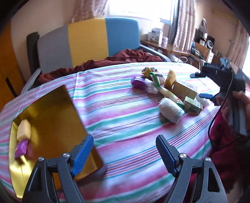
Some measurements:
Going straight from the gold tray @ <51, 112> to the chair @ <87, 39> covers 81.9 centimeters.
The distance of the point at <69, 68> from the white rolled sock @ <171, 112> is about 59.0 centimeters.
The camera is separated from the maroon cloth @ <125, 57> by 58.4 centimeters.
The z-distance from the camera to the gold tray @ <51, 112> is 25.3 centimeters.
